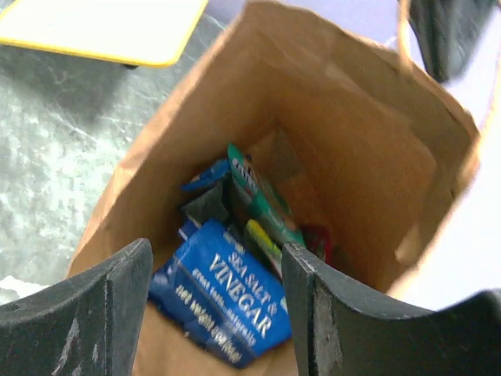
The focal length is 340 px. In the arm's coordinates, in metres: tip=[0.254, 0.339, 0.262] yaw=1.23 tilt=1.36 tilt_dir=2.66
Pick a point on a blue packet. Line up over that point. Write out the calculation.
Blue packet: at (212, 288)
Where the gripper would land: (94, 312)
Error right in the picture: about 0.077 m
Error up in the picture: about 0.014 m
Picture right, in the arm's axes = (cos(yaw), sin(yaw)) = (cos(1.23), sin(1.23)) = (0.334, 0.942)
Picture up, in the arm's axes = (-sin(yaw), cos(yaw)) = (-0.942, 0.334)
Move = error right * picture right + error up * picture up = 0.077 * (0.334, 0.942) + 0.014 * (-0.942, 0.334) = (0.013, 0.077) m
Target = tip + move = (0.254, 0.339) + (0.013, 0.077) = (0.267, 0.416) m
Length of the move = sqrt(0.013^2 + 0.077^2) = 0.078 m
Already lined up (within 0.02 m)? 0.078 >= 0.02, so no
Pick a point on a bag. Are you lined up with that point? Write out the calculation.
Bag: at (366, 147)
Where the gripper would land: (94, 312)
Error right in the picture: about 0.137 m
Error up in the picture: about 0.109 m
Picture right, in the arm's axes = (cos(yaw), sin(yaw)) = (cos(1.23), sin(1.23)) = (0.334, 0.942)
Picture up, in the arm's axes = (-sin(yaw), cos(yaw)) = (-0.942, 0.334)
Move = error right * picture right + error up * picture up = 0.137 * (0.334, 0.942) + 0.109 * (-0.942, 0.334) = (-0.057, 0.165) m
Target = tip + move = (0.254, 0.339) + (-0.057, 0.165) = (0.197, 0.504) m
Length of the move = sqrt((-0.057)^2 + 0.165^2) = 0.175 m
Lined up (within 0.02 m)? 0.175 >= 0.02, so no
